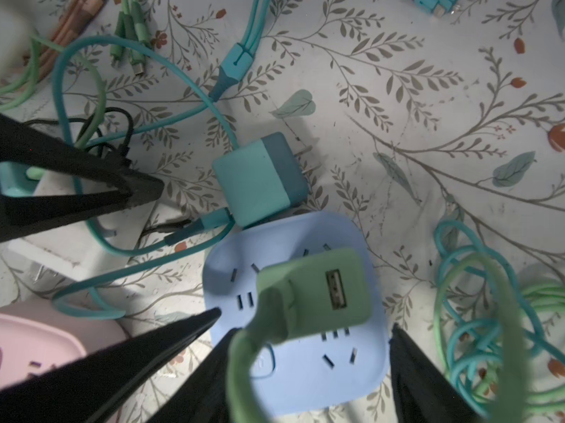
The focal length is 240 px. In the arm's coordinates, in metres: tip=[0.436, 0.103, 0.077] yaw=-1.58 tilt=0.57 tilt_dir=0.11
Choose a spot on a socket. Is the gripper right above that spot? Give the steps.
Socket: pixel (313, 372)
Where the gripper would land: (322, 296)
Error right in the picture ≈ -0.003 m
Error up in the picture ≈ -0.029 m
Picture right, in the arm's axes = (cos(yaw), sin(yaw)) = (cos(-1.58), sin(-1.58)) = (-0.009, -1.000)
Picture up, in the arm's axes = (-sin(yaw), cos(yaw)) = (1.000, -0.009)
Move = error right × picture right + error up × picture up = -0.003 × (-0.009, -1.000) + (-0.029) × (1.000, -0.009) = (-0.029, 0.003) m
New position = tip + move = (0.436, 0.103) + (-0.029, 0.003) = (0.407, 0.106) m
Length of the move = √((-0.029)² + 0.003²) = 0.029 m
Lined up (within 0.02 m)? 0.029 ≥ 0.02, so no
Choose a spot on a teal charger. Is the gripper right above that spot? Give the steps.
Teal charger: pixel (259, 175)
Where the gripper would land: (322, 296)
Error right in the picture ≈ -0.034 m
Error up in the picture ≈ 0.072 m
Picture right, in the arm's axes = (cos(yaw), sin(yaw)) = (cos(-1.58), sin(-1.58)) = (-0.009, -1.000)
Picture up, in the arm's axes = (-sin(yaw), cos(yaw)) = (1.000, -0.009)
Move = error right × picture right + error up × picture up = -0.034 × (-0.009, -1.000) + 0.072 × (1.000, -0.009) = (0.072, 0.033) m
New position = tip + move = (0.436, 0.103) + (0.072, 0.033) = (0.508, 0.136) m
Length of the move = √(0.072² + 0.033²) = 0.079 m
Lined up (within 0.02 m)? 0.079 ≥ 0.02, so no
